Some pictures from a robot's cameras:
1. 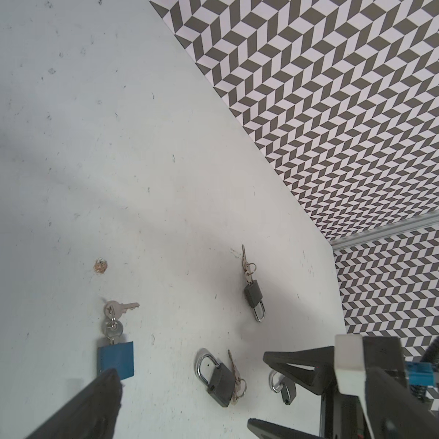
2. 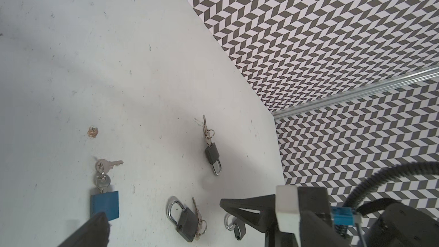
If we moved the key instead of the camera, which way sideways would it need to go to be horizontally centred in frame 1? right
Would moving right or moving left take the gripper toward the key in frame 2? left
